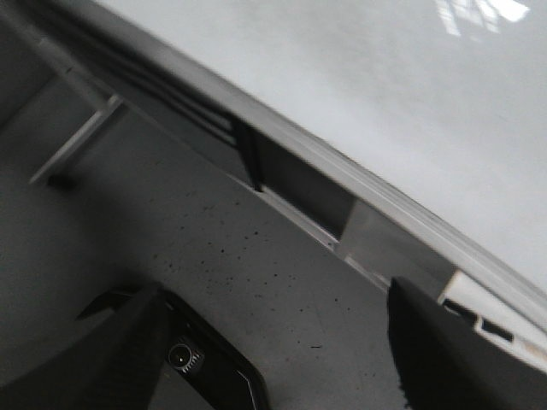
The z-distance from the camera to the point at column 384, row 111 is 25.1 centimetres.
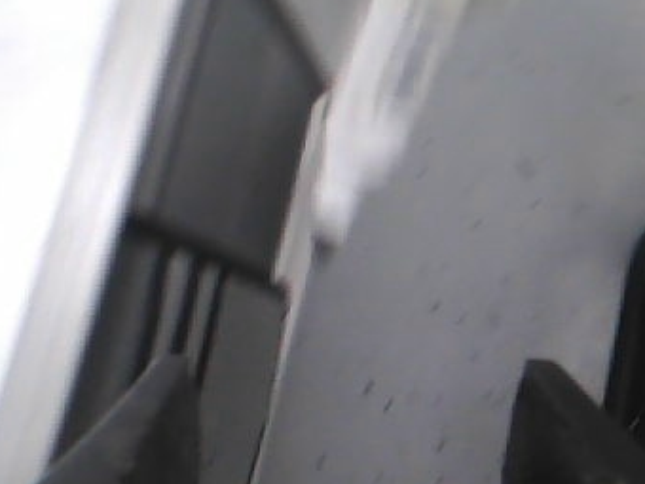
The z-distance from the camera to the point at column 205, row 429 is 53.1 centimetres.
